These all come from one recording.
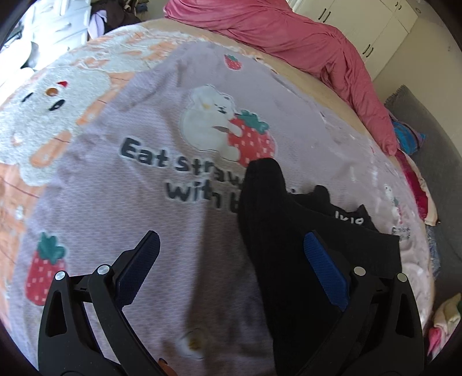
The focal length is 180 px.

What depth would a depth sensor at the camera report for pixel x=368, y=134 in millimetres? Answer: Approximately 712 mm
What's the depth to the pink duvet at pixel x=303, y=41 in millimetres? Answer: Approximately 639 mm
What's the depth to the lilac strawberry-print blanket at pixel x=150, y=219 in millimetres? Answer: Approximately 143 mm
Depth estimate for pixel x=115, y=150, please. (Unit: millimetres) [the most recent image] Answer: Approximately 153 mm
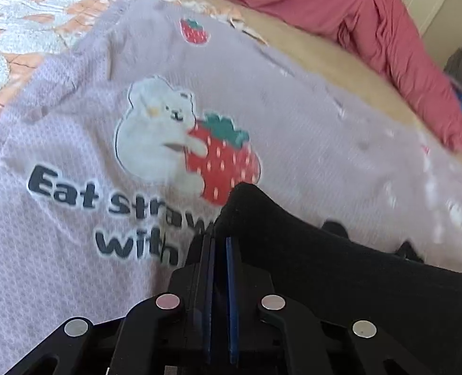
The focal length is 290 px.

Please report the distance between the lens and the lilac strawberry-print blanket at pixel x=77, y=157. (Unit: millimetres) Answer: Approximately 201 mm
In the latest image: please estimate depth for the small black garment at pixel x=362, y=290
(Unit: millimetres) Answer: Approximately 168 mm
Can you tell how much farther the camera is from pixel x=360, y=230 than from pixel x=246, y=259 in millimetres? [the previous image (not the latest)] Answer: Approximately 47 mm
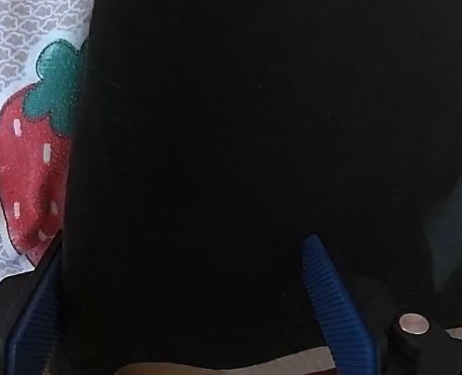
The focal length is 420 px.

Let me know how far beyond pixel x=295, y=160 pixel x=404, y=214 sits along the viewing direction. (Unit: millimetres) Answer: Approximately 25 mm
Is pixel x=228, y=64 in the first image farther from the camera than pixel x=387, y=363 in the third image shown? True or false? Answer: True
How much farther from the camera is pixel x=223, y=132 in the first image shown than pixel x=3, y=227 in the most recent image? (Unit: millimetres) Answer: 126 mm
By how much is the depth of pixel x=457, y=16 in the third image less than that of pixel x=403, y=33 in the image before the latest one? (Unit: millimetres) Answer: 754 mm
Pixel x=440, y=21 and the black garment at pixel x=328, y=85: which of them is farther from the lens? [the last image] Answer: Pixel x=440, y=21
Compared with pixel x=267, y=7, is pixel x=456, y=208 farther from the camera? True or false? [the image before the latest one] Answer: False
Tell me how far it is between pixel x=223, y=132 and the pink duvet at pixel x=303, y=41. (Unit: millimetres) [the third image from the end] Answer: Approximately 877 mm
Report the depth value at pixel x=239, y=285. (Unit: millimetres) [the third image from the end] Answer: Approximately 145 mm
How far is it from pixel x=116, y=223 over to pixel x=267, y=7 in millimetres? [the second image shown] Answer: Approximately 933 mm
